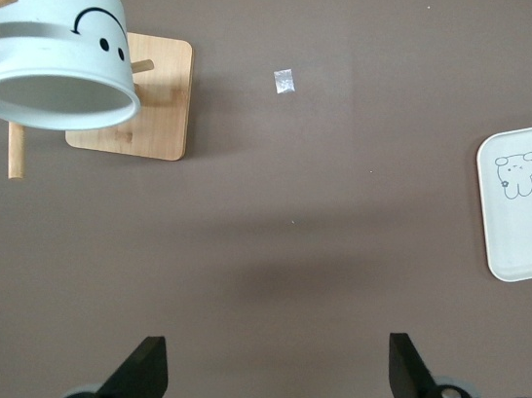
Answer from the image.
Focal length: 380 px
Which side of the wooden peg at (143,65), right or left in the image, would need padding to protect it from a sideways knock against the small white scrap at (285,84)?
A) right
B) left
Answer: A)
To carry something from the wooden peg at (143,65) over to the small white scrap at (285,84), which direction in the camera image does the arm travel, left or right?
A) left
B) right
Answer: B)
